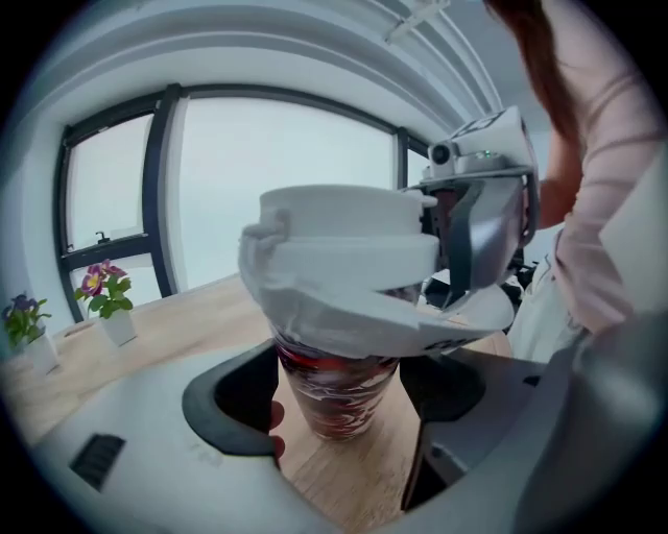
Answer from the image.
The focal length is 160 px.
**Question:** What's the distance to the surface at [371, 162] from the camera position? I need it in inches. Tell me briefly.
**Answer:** Maybe 42.5 inches.

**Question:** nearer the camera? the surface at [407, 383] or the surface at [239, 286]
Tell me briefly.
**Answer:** The surface at [407, 383] is closer.

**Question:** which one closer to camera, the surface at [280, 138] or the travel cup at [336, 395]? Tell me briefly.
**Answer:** The closer one is the travel cup at [336, 395].

